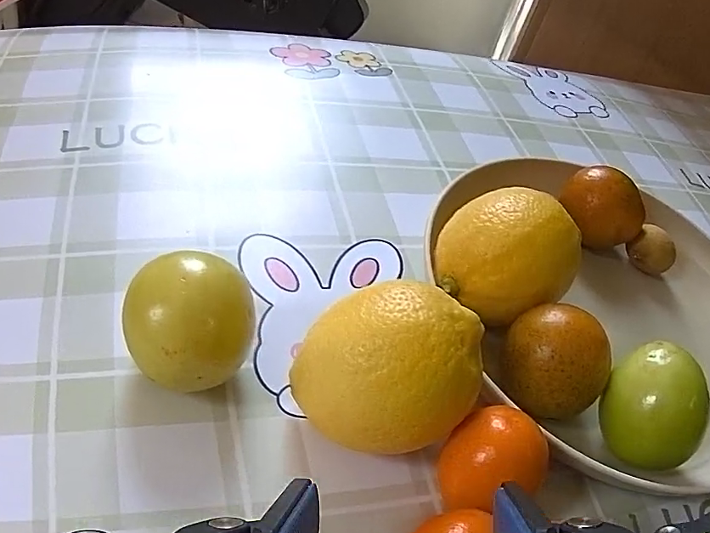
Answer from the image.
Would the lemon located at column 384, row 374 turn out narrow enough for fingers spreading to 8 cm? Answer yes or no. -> yes
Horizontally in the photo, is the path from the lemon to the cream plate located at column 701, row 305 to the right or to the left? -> right
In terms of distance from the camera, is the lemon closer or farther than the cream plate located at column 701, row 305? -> closer
